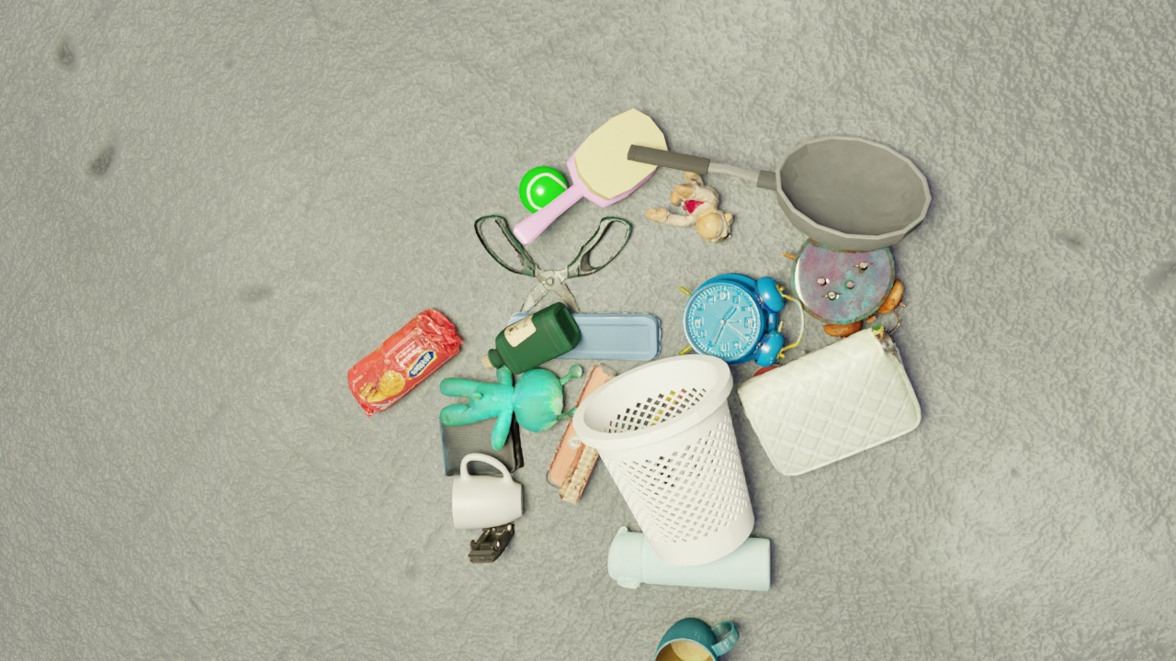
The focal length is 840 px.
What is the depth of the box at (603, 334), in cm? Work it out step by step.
Edge pixels: (559, 356), (654, 358)
Actual size ≈ 12.8 cm
Apparent size = √((654 − 559)² + (358 − 356)²) = 95 px
Depth = focal length × actual size / apparent size = 840 × 12.8 / 95 = 113.2 cm
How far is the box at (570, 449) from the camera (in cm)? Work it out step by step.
Edge pixels: (612, 371), (559, 495)
Actual size ≈ 18.1 cm
Apparent size = √((612 − 559)² + (495 − 371)²) = 135 px
Depth = focal length × actual size / apparent size = 840 × 18.1 / 135 = 112.6 cm
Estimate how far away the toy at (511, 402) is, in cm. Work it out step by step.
Edge pixels: (439, 413), (572, 411)
Actual size ≈ 17.7 cm
Apparent size = √((572 − 439)² + (413 − 411)²) = 133 px
Depth = focal length × actual size / apparent size = 840 × 17.7 / 133 = 111.8 cm
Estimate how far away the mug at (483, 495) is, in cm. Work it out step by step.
Edge pixels: (484, 453), (484, 529)
Actual size ≈ 10.2 cm
Apparent size = 529 − 453 = 76 px
Depth = focal length × actual size / apparent size = 840 × 10.2 / 76 = 112.7 cm
